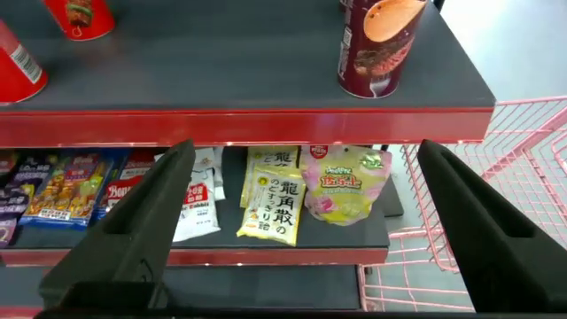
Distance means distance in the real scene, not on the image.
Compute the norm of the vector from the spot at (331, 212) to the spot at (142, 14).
About 20.0 in.
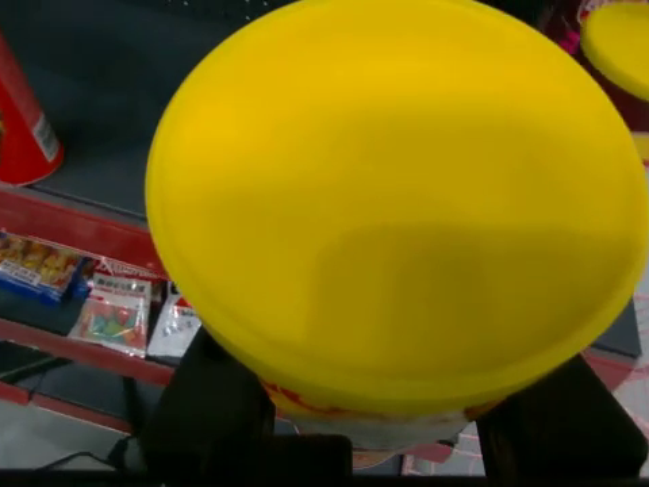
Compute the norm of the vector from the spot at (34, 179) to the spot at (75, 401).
About 34.3 in.
